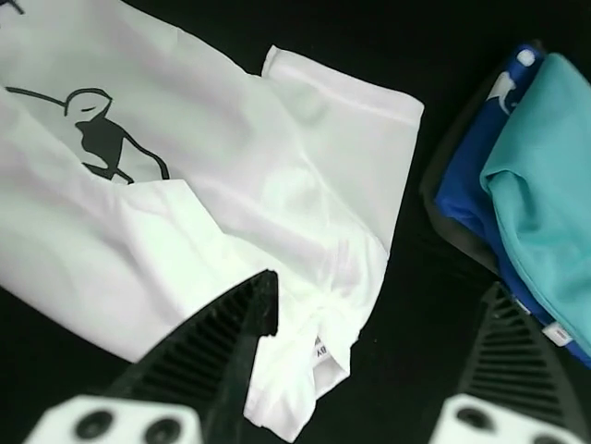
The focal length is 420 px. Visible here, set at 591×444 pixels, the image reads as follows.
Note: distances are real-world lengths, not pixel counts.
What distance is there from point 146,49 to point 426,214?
0.676 ft

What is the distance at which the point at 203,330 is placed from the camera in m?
0.102

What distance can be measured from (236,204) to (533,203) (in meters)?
0.166

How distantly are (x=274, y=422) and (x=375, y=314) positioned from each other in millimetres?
88

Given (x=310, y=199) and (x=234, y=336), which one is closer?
(x=234, y=336)

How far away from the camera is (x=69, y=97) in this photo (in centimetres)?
24.0

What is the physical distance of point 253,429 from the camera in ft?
0.790

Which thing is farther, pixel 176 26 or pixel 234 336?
pixel 176 26

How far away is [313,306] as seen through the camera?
0.257 meters

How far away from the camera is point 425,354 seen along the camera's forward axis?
0.272 metres

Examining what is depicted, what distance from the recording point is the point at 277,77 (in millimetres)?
271

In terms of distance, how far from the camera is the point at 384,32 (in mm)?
293

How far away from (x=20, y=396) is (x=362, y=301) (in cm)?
19.5

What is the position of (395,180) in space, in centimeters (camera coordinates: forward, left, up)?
(28.2, -7.0, 2.4)

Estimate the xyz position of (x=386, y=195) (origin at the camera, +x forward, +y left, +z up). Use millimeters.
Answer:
(279, -64, 13)

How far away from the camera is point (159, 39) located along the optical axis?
0.256 meters

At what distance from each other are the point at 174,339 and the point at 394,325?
0.658ft

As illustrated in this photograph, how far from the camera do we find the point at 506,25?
0.319m

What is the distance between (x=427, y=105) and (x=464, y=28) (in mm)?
71

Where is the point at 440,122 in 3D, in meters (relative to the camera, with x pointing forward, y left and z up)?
(0.294, -0.104, 0.065)
